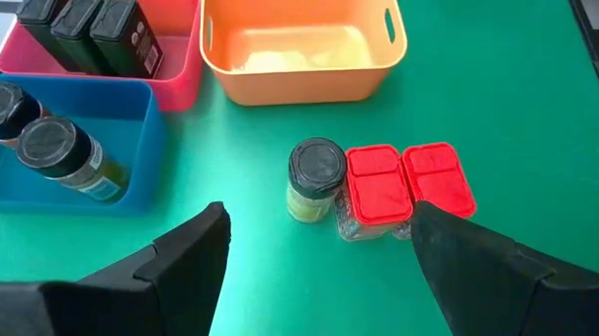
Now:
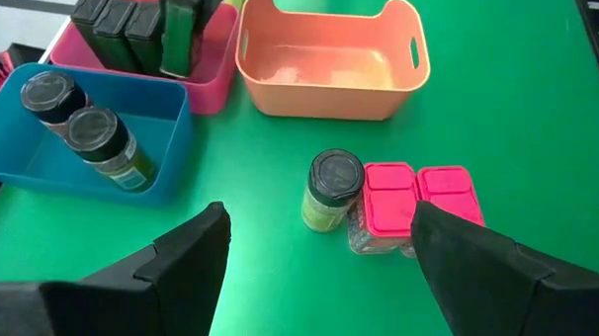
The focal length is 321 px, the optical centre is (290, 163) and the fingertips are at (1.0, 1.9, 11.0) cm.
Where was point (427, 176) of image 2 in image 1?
[412, 156]
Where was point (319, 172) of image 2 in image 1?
[299, 165]
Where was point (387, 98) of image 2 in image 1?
[366, 76]
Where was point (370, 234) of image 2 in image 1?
[358, 223]
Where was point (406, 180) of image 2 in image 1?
[391, 163]
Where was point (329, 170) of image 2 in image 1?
[310, 162]
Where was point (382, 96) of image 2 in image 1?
[360, 75]
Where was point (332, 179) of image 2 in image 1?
[313, 171]
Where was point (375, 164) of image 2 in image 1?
[357, 149]
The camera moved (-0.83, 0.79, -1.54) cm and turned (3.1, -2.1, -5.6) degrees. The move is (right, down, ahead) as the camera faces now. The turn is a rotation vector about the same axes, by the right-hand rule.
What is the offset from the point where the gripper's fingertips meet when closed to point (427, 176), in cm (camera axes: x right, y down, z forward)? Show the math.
In image 1: (412, 156)
Lens distortion: small
Corrected for the turn = (412, 156) rotated by (-3.1, 2.1, 5.6) degrees = (425, 186)
Parallax in y = 186 - 176 = 10 px
Pixels from centre = 186 - 163 = 23 px
Depth = (focal length × move down - pixels from centre × move ahead) / parallax = (321 × 0.79 - 23 × (-1.54)) / 10 = (253.59 - (-35.42)) / 10 = 289.01 / 10 = 28.9 cm
Right of the camera = (x - centre x) × depth / focal length = (427 - 290) × 28.9 / 321 = 12.3 cm
Down from the camera = (y - centre y) × depth / focal length = (176 - 163) × 28.9 / 321 = 1.2 cm
Offset = (right, down, depth) - fingertips = (12.3, 1.2, 28.9) - (1.0, 1.9, 11.0) = (11.3, -0.7, 17.9) cm
Between the fingers? no
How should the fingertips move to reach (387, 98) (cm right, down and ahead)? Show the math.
In image 1: (366, 76)
Lens distortion: small
Corrected for the turn = (366, 76) rotated by (-3.1, 2.1, 5.6) degrees = (385, 102)
Parallax in y = 102 - 98 = 4 px, too small to triangulate
Depth by eye ≈ 34.4 cm
Right of the camera ≈ 10.5 cm
Down from the camera ≈ -7.1 cm
Offset = (right, down, depth) - fingertips = (10.5, -7.1, 34.4) - (1.0, 1.9, 11.0) = (9.5, -9.0, 23.4) cm
Between the fingers? no
